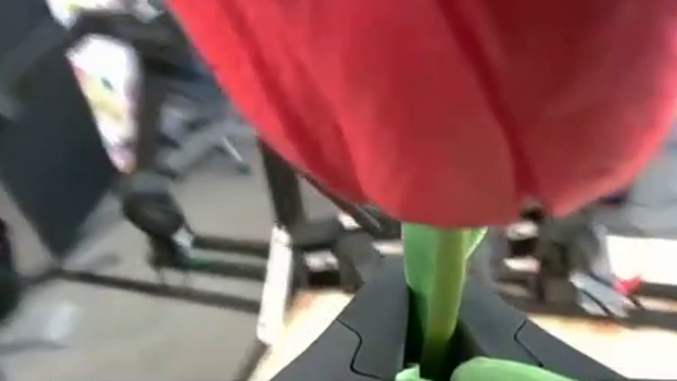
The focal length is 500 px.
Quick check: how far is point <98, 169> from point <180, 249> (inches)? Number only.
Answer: 79.9
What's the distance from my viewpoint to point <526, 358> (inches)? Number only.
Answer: 2.4
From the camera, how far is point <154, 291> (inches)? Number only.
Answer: 81.9
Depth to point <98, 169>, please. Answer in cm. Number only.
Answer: 260.3
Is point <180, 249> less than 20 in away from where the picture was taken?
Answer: no
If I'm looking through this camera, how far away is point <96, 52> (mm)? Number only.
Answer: 2547
